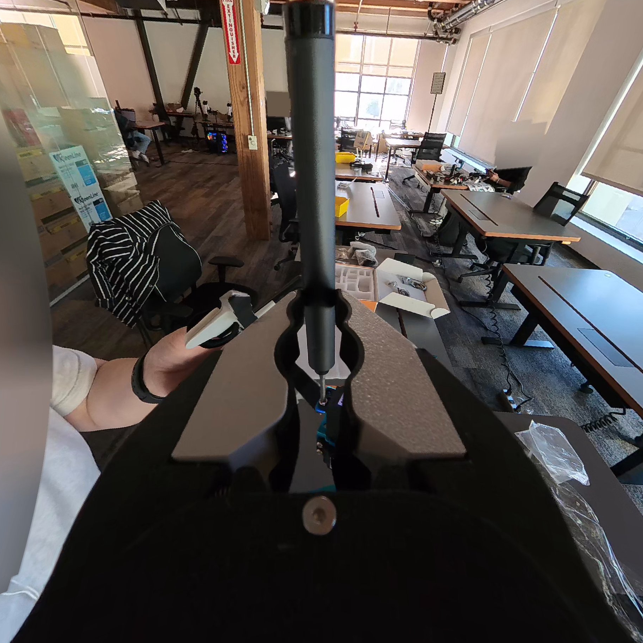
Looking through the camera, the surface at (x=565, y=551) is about 4.9 centimetres away.
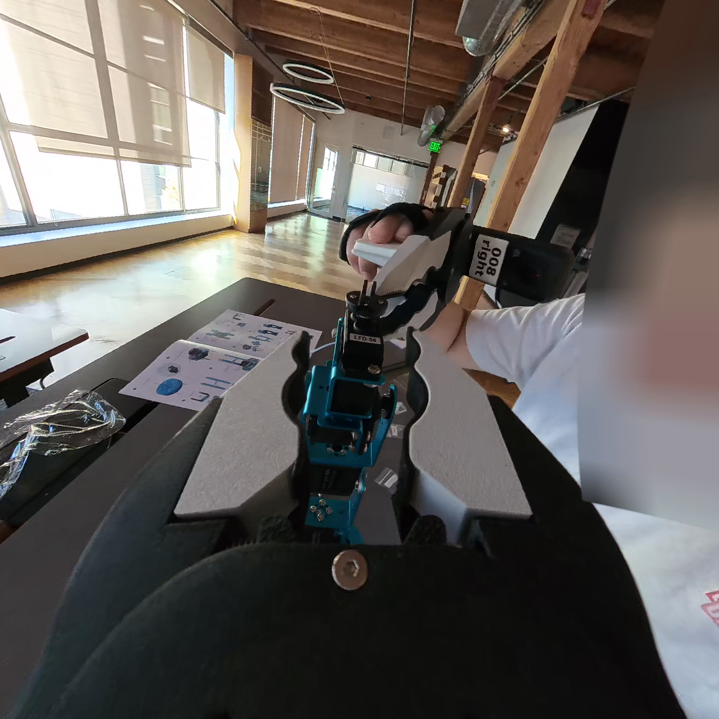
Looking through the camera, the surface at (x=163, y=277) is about 353.9 centimetres away.
